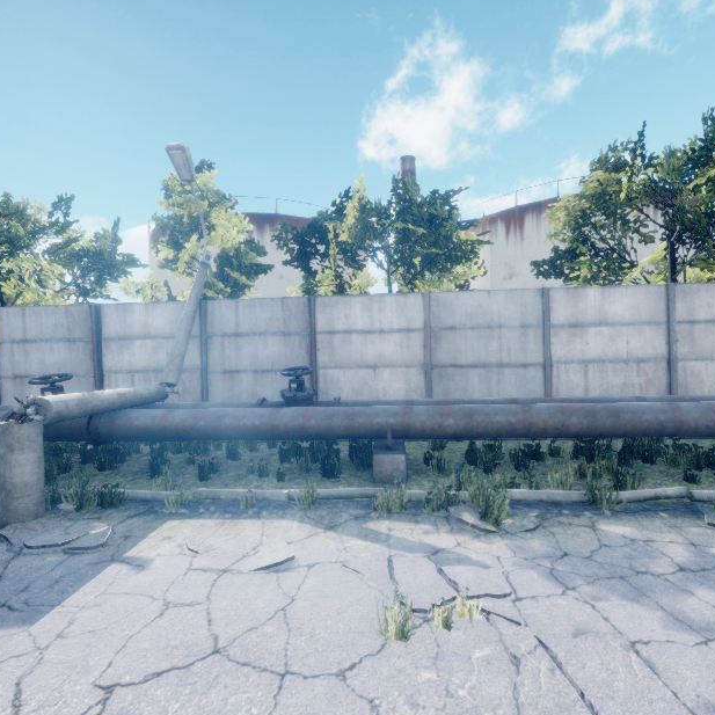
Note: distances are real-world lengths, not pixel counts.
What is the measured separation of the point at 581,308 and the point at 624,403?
11.5 feet

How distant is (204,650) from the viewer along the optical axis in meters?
2.91

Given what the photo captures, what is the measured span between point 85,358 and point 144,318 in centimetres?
192

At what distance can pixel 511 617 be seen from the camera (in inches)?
123

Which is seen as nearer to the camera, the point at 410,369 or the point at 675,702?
the point at 675,702

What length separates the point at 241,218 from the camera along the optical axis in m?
16.3

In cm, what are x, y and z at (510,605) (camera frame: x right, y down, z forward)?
(133, 216, 326)

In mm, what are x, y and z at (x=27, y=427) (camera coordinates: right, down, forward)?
(-4518, 942, 5112)

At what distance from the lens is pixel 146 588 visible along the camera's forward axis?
3.71 m

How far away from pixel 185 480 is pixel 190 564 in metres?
3.09

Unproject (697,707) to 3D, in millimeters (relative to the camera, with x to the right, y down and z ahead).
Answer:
(2127, 2187, 2347)

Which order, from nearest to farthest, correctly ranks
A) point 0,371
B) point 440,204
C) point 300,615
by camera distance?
point 300,615
point 0,371
point 440,204

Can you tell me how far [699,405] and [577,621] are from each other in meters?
5.12

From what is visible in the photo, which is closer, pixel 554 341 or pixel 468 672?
pixel 468 672

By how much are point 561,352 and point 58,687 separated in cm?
989

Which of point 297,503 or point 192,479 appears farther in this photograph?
point 192,479

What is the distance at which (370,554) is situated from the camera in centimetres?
421

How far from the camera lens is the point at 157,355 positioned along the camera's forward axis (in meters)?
9.86

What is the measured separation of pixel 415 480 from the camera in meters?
6.56

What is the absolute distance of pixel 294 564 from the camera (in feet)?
13.3

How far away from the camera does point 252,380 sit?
9688 mm

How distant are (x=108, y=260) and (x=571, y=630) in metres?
17.0

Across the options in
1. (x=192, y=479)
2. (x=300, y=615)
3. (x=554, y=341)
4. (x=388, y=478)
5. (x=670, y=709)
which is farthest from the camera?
(x=554, y=341)
